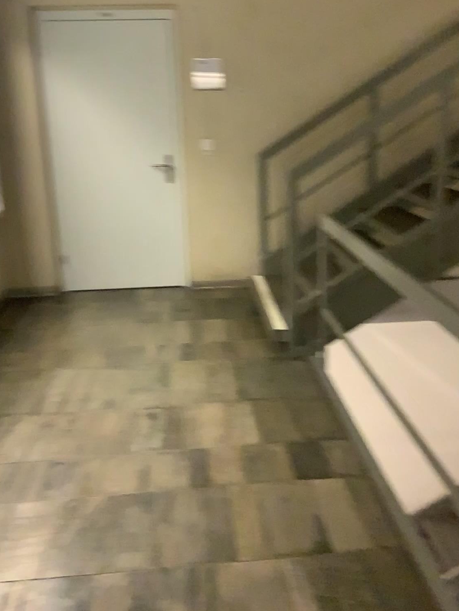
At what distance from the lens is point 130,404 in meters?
3.43

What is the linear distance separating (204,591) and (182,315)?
9.29ft

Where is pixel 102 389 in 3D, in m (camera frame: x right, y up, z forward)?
(-0.69, -0.46, 3.62)

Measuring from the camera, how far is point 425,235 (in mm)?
3860

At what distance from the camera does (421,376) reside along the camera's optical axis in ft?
8.49

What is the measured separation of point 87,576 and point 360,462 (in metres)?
1.22

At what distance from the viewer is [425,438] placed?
238 centimetres

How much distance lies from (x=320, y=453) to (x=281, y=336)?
138 cm

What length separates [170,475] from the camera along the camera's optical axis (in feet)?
9.12

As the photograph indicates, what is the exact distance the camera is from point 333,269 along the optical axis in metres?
4.68

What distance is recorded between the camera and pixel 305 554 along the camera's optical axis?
7.42ft

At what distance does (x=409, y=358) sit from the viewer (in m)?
2.74

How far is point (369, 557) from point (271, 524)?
1.24 feet

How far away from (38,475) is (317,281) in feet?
7.96

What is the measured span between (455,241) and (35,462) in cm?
256

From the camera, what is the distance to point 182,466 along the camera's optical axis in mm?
2846

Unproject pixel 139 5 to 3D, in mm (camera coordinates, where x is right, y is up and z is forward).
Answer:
(-660, 2201, 4703)

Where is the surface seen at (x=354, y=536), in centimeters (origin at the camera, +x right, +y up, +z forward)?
(44, -81, 234)
